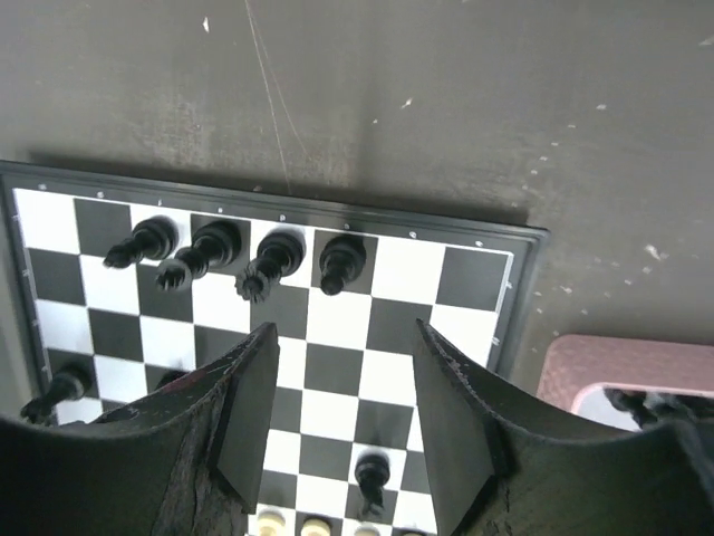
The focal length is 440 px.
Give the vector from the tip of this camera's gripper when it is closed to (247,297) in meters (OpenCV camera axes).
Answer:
(-0.046, -0.009, 0.047)

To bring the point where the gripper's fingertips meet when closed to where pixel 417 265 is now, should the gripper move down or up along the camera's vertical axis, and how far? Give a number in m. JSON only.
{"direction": "up", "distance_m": 0.024}

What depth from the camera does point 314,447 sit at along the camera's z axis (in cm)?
29.4

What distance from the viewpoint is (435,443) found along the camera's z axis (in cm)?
10.8

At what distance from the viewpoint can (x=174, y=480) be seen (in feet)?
0.199

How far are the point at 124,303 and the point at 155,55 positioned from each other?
14.5 cm

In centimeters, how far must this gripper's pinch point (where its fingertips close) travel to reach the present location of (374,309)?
10.4

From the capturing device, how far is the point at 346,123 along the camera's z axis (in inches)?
9.34

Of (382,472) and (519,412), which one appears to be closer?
(519,412)

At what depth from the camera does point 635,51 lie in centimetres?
21.1

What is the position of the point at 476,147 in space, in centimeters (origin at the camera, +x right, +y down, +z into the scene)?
(6.5, -6.6, 23.4)

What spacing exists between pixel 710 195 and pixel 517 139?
0.352 ft

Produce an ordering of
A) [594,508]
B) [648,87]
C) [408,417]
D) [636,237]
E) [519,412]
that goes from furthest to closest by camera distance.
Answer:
[408,417], [636,237], [648,87], [519,412], [594,508]

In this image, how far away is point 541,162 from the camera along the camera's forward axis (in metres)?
0.233

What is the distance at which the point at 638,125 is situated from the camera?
0.728 feet

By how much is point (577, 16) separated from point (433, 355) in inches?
7.64

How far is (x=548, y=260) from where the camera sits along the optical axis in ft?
0.827

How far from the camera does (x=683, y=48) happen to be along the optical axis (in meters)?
0.208

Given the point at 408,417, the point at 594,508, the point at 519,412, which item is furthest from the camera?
the point at 408,417

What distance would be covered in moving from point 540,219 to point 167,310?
8.92 inches

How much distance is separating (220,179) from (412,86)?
0.121 meters

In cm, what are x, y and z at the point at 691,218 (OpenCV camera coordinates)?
(18.2, -2.9, 23.5)

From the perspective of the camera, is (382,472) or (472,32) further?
(382,472)

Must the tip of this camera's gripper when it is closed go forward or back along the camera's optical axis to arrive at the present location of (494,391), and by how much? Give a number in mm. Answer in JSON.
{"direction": "back", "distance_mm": 61}

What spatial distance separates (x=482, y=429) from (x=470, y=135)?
7.61 inches

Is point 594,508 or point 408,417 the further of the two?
point 408,417

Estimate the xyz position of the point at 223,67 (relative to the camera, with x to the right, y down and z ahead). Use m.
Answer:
(-0.072, -0.110, 0.234)
